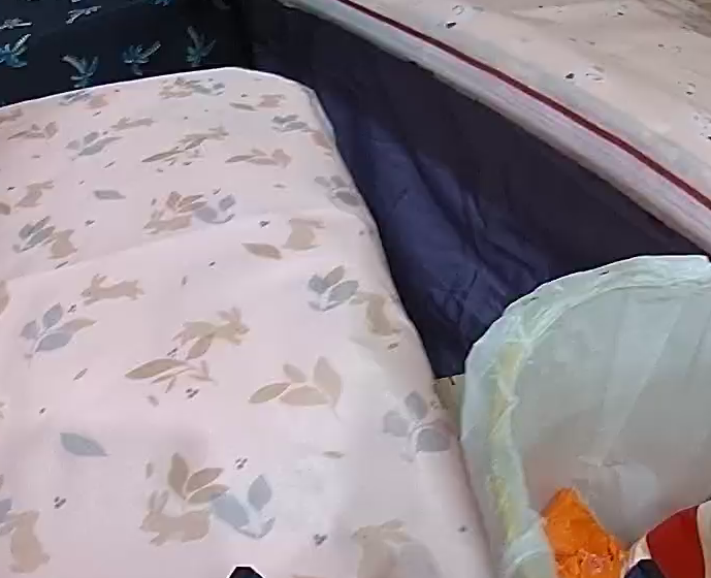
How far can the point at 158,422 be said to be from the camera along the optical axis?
223 mm

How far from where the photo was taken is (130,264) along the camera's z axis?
0.929 ft

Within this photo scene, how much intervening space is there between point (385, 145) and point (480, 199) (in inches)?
5.80

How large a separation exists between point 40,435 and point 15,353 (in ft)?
0.155

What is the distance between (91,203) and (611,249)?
0.414 metres

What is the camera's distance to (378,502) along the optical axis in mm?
202

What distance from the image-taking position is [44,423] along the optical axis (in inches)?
8.66

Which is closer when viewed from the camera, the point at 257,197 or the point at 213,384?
the point at 213,384

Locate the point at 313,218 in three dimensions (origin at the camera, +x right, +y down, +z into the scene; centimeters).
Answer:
(-2.1, -3.4, 30.7)

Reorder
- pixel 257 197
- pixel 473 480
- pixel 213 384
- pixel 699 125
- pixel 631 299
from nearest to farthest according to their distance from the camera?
1. pixel 473 480
2. pixel 213 384
3. pixel 631 299
4. pixel 257 197
5. pixel 699 125

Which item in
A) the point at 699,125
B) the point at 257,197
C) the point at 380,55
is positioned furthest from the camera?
the point at 380,55

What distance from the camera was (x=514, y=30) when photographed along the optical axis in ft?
1.365

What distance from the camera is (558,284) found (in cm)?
25.8

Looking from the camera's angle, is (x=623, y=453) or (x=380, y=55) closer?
(x=623, y=453)

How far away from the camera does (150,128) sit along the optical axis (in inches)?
14.84

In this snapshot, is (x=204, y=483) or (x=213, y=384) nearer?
(x=204, y=483)

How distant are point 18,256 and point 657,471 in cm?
40.0

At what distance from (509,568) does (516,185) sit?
0.488 metres

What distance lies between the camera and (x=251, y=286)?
27.4 centimetres

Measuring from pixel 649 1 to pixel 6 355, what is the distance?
0.687 meters

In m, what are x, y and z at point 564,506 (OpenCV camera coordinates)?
(0.133, 0.137, 0.373)

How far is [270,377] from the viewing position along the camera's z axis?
0.240 metres

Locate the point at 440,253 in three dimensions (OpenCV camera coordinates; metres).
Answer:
(0.099, -0.043, 0.749)
